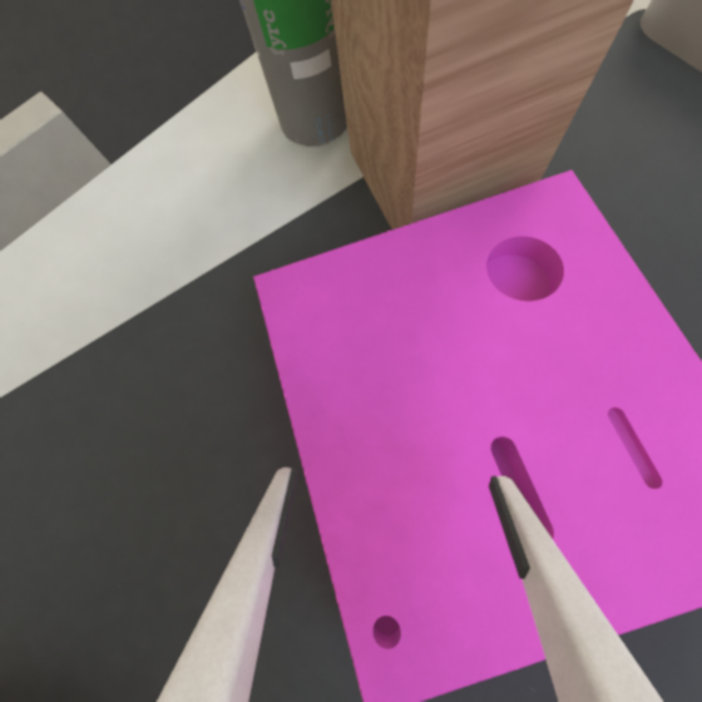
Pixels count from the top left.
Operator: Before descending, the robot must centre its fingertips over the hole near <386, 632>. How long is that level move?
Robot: 0.051 metres
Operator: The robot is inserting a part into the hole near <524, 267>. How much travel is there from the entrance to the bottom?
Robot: 0.015 metres
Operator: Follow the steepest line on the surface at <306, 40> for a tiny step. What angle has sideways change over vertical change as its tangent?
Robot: 0 deg
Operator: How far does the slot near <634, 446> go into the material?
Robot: 0.004 metres
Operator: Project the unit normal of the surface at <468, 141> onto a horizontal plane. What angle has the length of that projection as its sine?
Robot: 90 deg
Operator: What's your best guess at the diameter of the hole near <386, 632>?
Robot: 0.010 metres
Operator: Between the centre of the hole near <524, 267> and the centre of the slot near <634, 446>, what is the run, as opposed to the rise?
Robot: 0.082 metres
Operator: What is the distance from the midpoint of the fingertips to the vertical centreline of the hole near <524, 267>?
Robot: 0.107 metres
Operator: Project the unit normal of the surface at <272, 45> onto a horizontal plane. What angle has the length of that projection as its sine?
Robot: 90 deg
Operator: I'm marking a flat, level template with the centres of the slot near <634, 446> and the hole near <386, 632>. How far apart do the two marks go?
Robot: 0.112 metres
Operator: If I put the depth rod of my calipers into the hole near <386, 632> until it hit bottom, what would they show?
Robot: 0.011 metres
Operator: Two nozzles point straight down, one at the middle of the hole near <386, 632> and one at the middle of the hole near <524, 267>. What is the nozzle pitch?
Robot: 0.153 metres
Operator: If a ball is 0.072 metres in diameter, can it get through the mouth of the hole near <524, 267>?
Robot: No
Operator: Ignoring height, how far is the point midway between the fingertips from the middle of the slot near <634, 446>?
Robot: 0.090 metres
